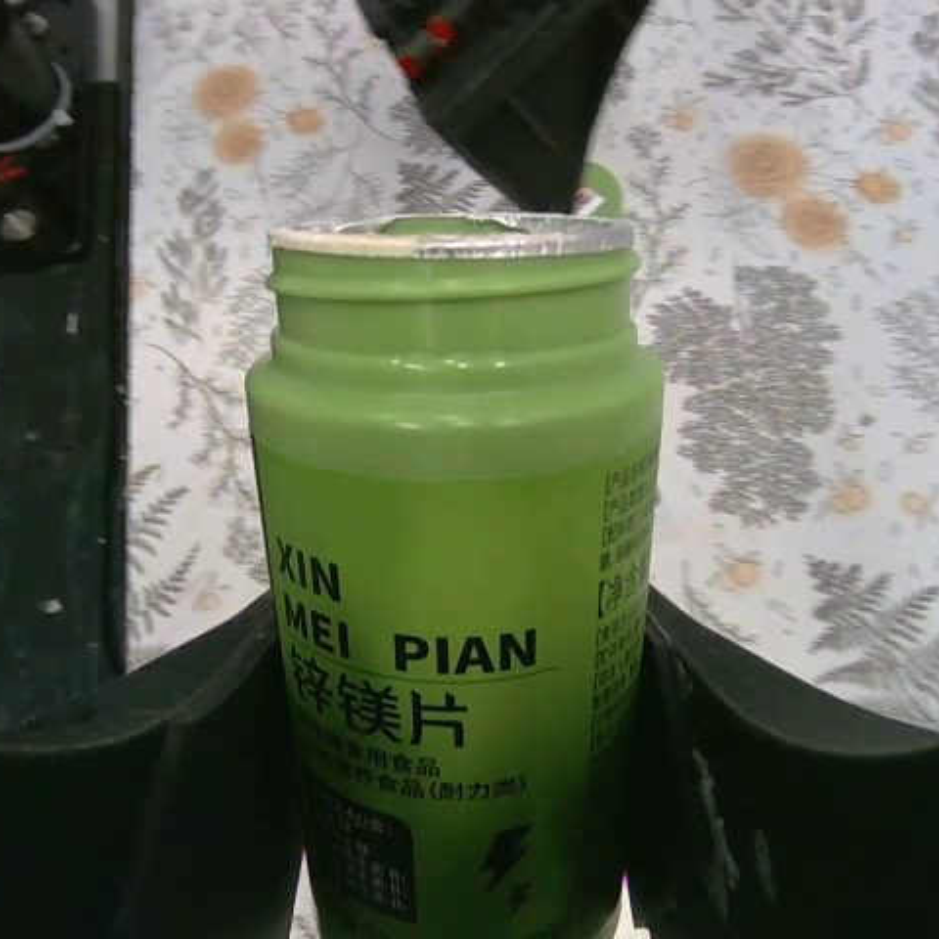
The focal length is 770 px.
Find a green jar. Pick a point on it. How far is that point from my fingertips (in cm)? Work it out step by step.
Where the fingertips would meet: at (467, 577), depth ≈ 14.9 cm
Green jar: at (454, 400), depth ≈ 7.2 cm
Ahead = object depth - fingertip depth = 7.2 - 14.9 = -7.7 cm
Right of the fingertips ≈ 0.0 cm
Down from the fingertips ≈ -2.6 cm
Straight-line distance = √(ahead² + right² + down²) = √((-7.7)² + 0.0² + (-2.6)²) = 8.1 cm
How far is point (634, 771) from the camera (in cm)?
11.1
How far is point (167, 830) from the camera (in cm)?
6.7
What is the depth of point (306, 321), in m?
0.08
